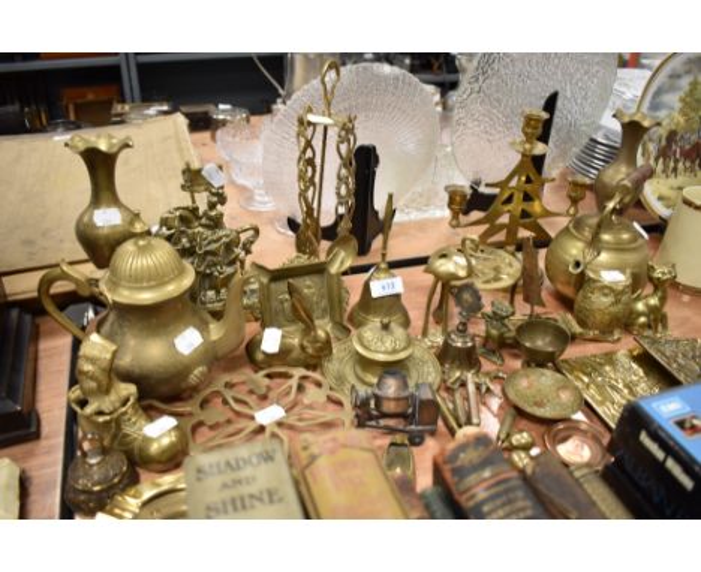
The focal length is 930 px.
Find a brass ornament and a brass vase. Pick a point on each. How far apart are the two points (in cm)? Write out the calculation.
Brass ornament: at (252, 399), depth: about 105.6 cm
Brass vase: at (104, 199), depth: about 108.5 cm
Difference in the image plane: about 29.0 cm
Depth difference = 108.5 - 105.6 = 2.9 cm
Straight-line distance = sqrt(difference in the image plane^2 + depth difference^2) = sqrt(29.0^2 + 2.9^2) = 29.1 cm
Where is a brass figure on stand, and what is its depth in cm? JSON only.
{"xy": [207, 241], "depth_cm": 110.6}
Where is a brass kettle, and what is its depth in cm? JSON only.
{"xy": [153, 316], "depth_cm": 97.7}
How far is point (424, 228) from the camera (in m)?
1.486
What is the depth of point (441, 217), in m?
1.523
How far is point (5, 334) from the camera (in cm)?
110.3
